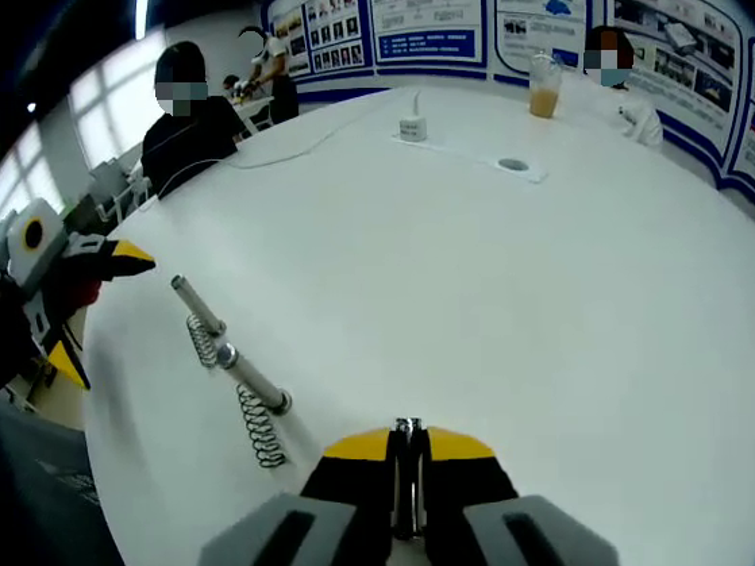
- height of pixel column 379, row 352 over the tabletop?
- 0.0 cm
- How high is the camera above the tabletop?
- 14.9 cm
